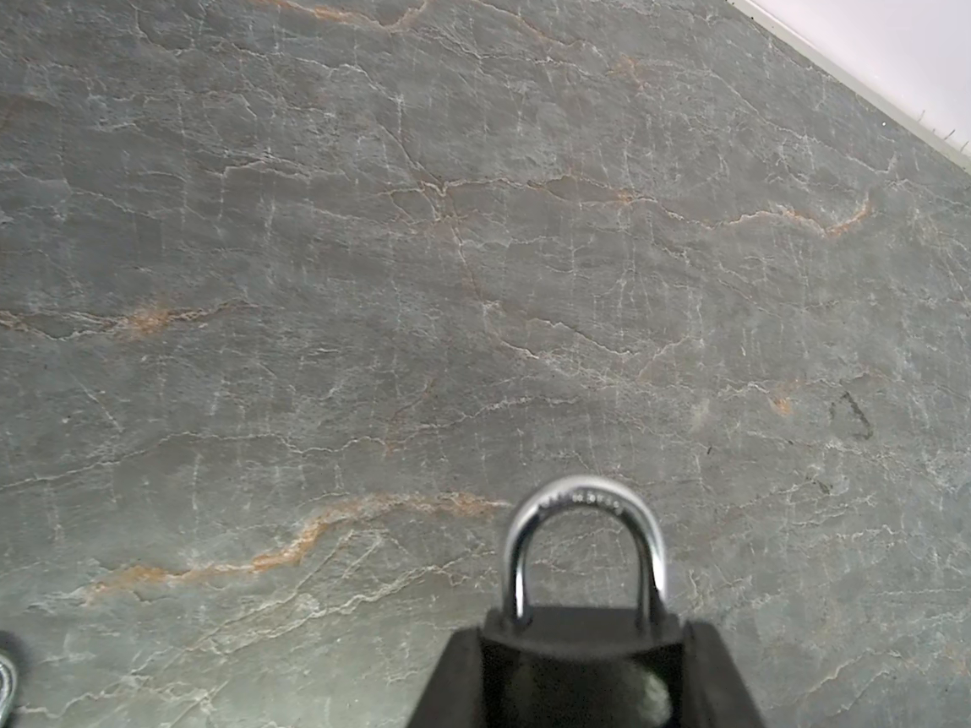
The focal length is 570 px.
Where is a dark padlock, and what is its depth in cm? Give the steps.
Position in the image: (580, 670)
Opposite edges: (483, 653), (680, 649)
Size in the image = sqrt((680 - 483)**2 + (653 - 649)**2) = 197 px
Actual size ~ 3.0 cm
Depth = focal length * actual size / size in the image = 570 * 3.0 / 197 = 8.7 cm
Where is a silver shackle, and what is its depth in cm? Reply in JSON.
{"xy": [580, 490], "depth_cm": 8.9}
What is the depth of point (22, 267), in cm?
23.3
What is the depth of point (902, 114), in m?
0.568
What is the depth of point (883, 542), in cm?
43.7
